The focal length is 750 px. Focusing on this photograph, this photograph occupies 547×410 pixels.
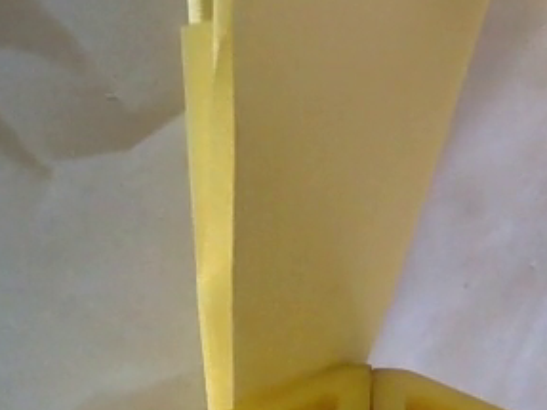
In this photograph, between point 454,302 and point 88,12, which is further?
point 454,302

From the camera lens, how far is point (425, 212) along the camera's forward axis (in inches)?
3.98

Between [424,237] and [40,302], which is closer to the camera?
[40,302]

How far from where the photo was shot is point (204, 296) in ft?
0.290

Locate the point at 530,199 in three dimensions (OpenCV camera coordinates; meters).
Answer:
(0.039, -0.001, 0.111)

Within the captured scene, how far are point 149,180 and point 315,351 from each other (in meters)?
0.030

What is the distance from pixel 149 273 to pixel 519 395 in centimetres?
7.7

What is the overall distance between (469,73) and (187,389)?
0.053 metres

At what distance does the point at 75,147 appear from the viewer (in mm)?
74

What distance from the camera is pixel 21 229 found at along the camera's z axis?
75mm

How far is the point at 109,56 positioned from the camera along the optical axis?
7.2cm

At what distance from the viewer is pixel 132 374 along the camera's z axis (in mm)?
89

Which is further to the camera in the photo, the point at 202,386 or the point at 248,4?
the point at 202,386

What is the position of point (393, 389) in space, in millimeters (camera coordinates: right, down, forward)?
(13, 20, 84)

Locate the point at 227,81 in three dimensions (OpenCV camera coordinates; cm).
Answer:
(-0.4, -1.2, 7.5)

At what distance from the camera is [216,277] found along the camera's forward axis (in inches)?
3.41

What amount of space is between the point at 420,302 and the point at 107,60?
58 millimetres

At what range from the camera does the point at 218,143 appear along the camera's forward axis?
8.0 centimetres

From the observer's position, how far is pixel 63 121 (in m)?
0.073

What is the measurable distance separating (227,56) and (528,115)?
0.050 metres
